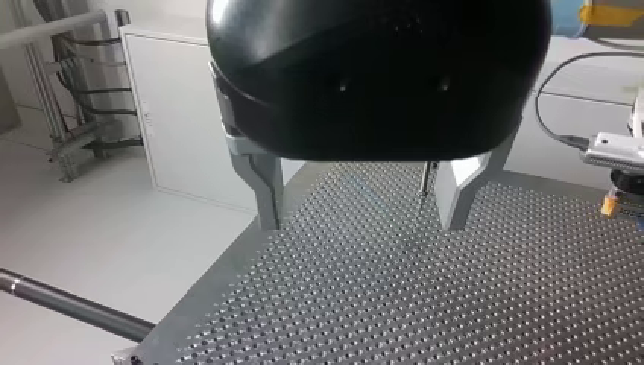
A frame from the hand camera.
Say which is more distant from the camera: pixel (69, 259) or pixel (447, 311).
Pixel (69, 259).
Pixel (307, 347) further away than pixel (214, 181)? Return a boolean.
False
How far away does pixel (500, 283) sit from the point where this was shot? Measure in millimeters.
675 mm.
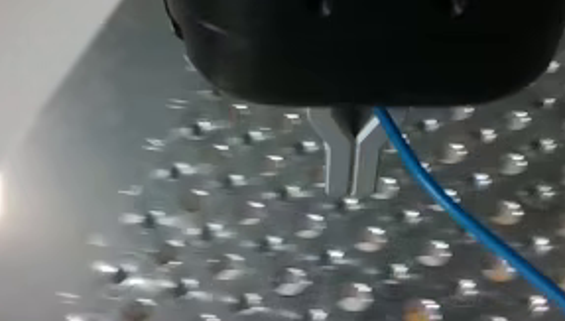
Say which is more distant from the camera: pixel (67, 310) or pixel (85, 89).
Pixel (85, 89).
Pixel (62, 168) further away than pixel (77, 22)? Return a boolean.
False
How far away does pixel (410, 229) sit from the point where this was shot? Measure in millimeters.
191 mm.
